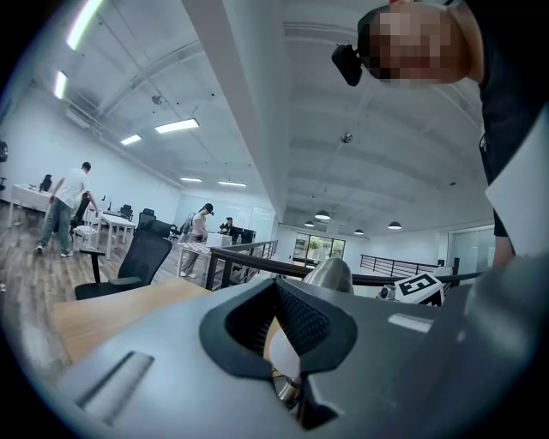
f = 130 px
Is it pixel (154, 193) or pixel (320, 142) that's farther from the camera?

That would be pixel (154, 193).

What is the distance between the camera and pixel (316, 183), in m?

Somewhere near 5.07 m.

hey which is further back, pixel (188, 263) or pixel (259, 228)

I think pixel (259, 228).

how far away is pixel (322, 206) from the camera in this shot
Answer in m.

Approximately 6.13 m.

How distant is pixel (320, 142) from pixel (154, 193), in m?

6.37 m or so.

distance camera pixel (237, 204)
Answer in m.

Roughly 5.84 m from the viewpoint.

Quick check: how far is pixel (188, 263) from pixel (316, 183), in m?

My estimate is 5.04 m.

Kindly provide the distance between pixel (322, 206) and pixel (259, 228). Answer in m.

About 3.20 m.

